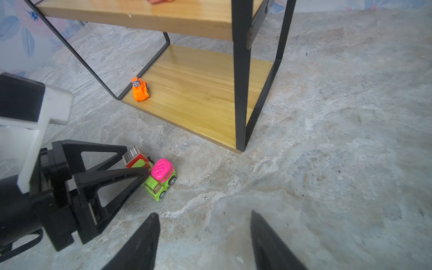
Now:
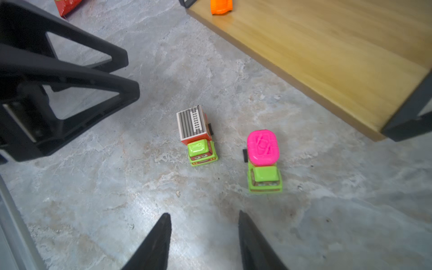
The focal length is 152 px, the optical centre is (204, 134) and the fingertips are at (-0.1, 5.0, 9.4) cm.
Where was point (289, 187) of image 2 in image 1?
[200, 200]
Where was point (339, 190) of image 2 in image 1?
[227, 190]
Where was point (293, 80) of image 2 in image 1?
[191, 130]
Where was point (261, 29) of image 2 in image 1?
[168, 104]
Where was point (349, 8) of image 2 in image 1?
[213, 84]
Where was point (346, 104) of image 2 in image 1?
[219, 137]
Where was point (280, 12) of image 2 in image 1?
[178, 93]
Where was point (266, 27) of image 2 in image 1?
[171, 102]
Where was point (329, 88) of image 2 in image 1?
[209, 131]
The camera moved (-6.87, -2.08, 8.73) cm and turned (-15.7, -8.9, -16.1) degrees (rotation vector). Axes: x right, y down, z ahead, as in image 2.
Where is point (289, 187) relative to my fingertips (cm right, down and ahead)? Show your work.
Match in image 1: (200, 200)
Lens distortion: small
Corrected for the turn = (200, 200) rotated by (15.7, 8.9, 16.1) degrees = (212, 155)
Shift in x = 212 - 289 = -77 px
Pixels from centre = 212 - 204 = 8 px
Depth = (focal length × move right - pixels from centre × move ahead) / shift = (152 × (-6.87) - 8 × 8.73) / (-77) = (-1044.24 - 69.84) / (-77) = -1114.08 / (-77) = 14.5 cm
Right of the camera ≈ 8.2 cm
Down from the camera ≈ 4.8 cm
From the fingertips = (right, down, depth) - fingertips = (8.2, 4.8, 14.5) - (-0.1, 5.0, 9.4) = (8.3, -0.2, 5.1) cm
Between the fingers? no
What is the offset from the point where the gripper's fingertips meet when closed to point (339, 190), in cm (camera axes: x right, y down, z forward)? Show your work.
Match in image 1: (227, 190)
Lens distortion: small
Corrected for the turn = (227, 190) rotated by (15.7, 8.9, 16.1) degrees = (239, 155)
Shift in x = 239 - 339 = -100 px
Pixels from centre = 239 - 204 = 35 px
Depth = (focal length × move right - pixels from centre × move ahead) / shift = (152 × (-6.87) - 35 × 8.73) / (-100) = (-1044.24 - 305.55) / (-100) = -1349.79 / (-100) = 13.5 cm
Right of the camera ≈ 12.1 cm
Down from the camera ≈ 4.7 cm
From the fingertips = (right, down, depth) - fingertips = (12.1, 4.7, 13.5) - (-0.1, 5.0, 9.4) = (12.2, -0.3, 4.1) cm
Between the fingers? no
